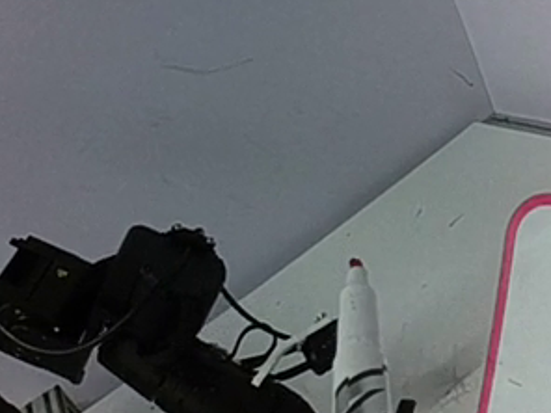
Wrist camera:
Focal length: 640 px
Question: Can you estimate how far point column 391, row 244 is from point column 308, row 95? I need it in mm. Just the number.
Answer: 219

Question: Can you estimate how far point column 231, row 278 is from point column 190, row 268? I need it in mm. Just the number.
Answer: 437

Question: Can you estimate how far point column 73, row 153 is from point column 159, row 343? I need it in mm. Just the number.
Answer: 370

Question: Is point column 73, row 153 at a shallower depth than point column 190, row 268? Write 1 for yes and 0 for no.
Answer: 0

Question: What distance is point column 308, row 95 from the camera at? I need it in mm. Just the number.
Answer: 817

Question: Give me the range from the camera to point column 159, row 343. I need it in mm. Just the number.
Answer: 415

